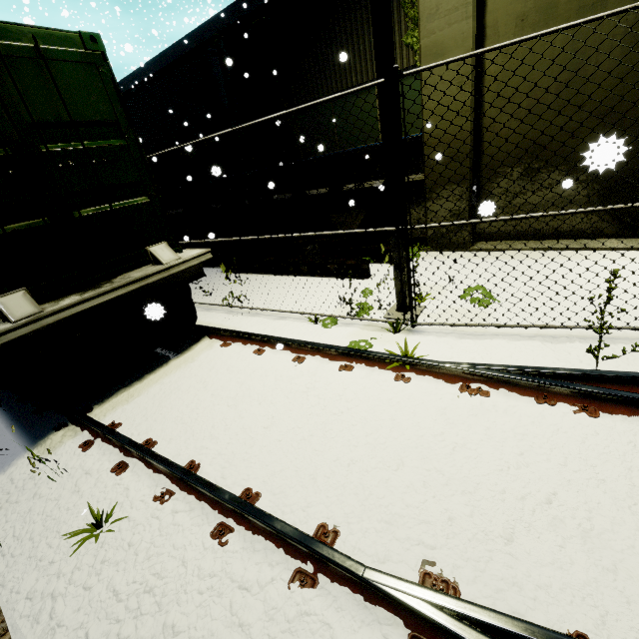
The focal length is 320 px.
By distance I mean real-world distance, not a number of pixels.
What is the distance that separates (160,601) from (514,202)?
827cm

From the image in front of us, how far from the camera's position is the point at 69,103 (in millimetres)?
3664

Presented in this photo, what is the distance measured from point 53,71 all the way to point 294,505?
5092 mm

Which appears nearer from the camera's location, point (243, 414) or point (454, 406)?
point (454, 406)

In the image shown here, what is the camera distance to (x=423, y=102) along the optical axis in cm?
648

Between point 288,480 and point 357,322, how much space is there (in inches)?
112

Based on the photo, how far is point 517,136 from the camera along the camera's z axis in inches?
248

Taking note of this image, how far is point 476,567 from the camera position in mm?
1898

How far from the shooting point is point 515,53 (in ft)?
19.0

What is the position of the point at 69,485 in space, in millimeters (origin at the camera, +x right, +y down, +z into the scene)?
(-2384, 1584, 3045)

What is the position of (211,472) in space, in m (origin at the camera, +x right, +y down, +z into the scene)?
(-0.96, 1.36, 2.84)

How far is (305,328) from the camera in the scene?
5059 millimetres

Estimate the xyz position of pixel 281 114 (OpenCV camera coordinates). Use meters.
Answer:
(-0.50, -2.68, 4.17)

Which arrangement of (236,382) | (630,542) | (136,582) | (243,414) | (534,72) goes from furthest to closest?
(534,72) > (236,382) > (243,414) > (136,582) > (630,542)

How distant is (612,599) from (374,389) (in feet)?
6.95

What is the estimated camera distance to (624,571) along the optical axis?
1765 mm

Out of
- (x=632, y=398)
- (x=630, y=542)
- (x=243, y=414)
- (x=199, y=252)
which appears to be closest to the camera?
(x=630, y=542)

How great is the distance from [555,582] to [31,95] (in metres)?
6.04

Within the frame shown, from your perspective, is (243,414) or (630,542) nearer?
(630,542)

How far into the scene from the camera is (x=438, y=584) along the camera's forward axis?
1828 mm

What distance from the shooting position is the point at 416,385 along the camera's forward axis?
335 cm

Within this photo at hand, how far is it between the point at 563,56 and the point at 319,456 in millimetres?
7567

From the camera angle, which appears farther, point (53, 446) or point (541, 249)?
point (541, 249)
